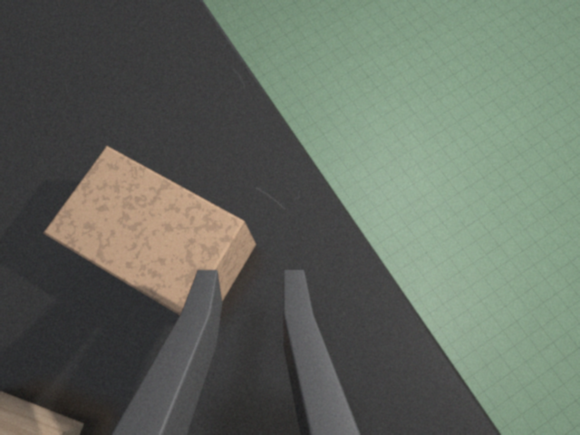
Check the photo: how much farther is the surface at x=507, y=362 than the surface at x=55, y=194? 59.7 cm
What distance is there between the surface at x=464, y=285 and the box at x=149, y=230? 81.1 cm
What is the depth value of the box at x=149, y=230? 15.8 cm
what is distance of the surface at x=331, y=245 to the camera 20.0 cm
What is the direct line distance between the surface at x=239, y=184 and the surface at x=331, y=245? 5.5 cm
